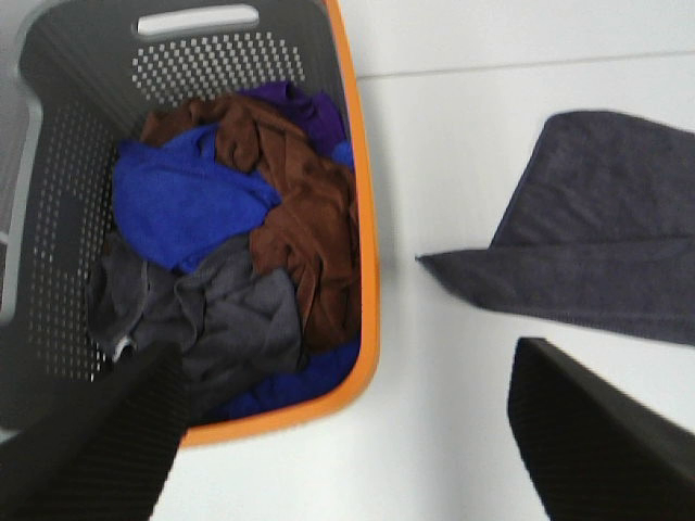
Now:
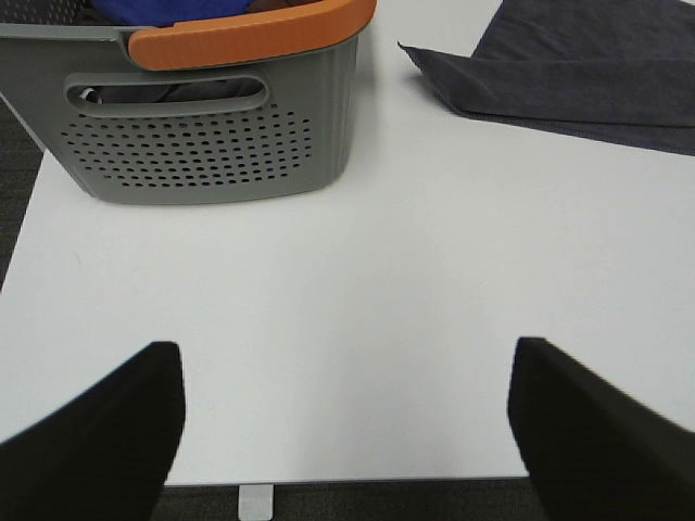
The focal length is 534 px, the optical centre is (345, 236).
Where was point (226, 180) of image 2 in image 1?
hidden
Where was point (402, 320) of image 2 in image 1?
out of view
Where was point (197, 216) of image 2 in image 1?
[234, 437]
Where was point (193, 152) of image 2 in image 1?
hidden
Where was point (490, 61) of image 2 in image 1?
[512, 249]
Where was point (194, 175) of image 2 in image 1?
hidden
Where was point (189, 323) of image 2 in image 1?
out of view
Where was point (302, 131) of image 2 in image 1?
hidden
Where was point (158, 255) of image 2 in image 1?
[202, 482]
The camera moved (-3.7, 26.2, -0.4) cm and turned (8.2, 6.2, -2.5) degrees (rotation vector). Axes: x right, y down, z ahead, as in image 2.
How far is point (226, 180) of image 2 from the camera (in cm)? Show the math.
In image 1: hidden, so can't triangulate
Depth by eye ≈ 42.1 cm
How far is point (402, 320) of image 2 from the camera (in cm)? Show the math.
In image 1: out of view, so can't triangulate
Depth by eye ≈ 40.8 cm
